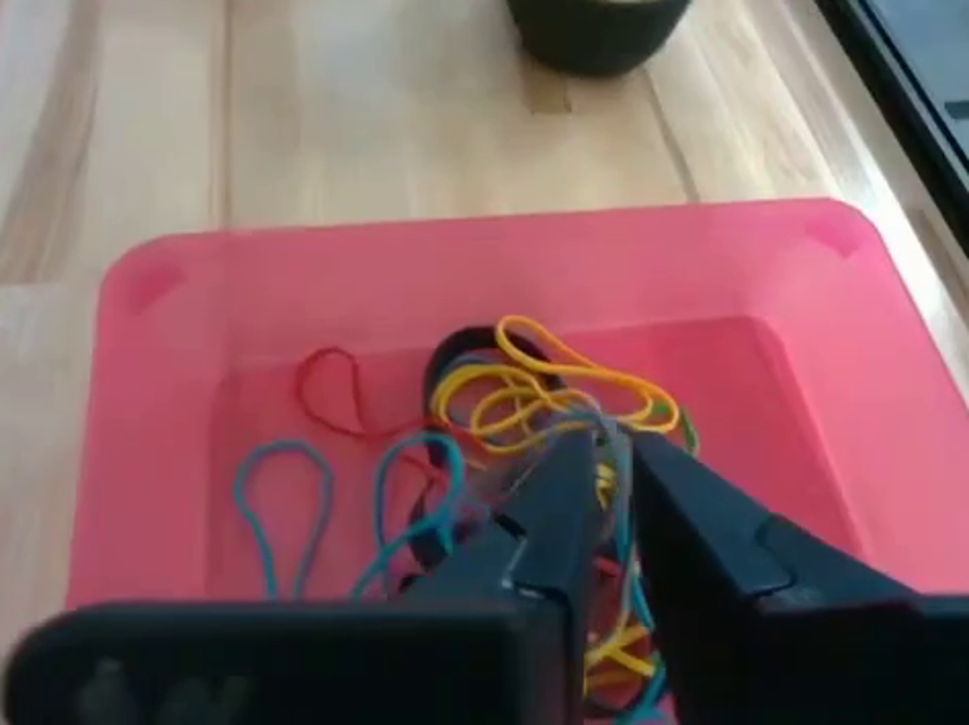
What's the approach-axis offset to the bright pink translucent bin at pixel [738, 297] from the fingertips? (in metres)

around 0.179 meters

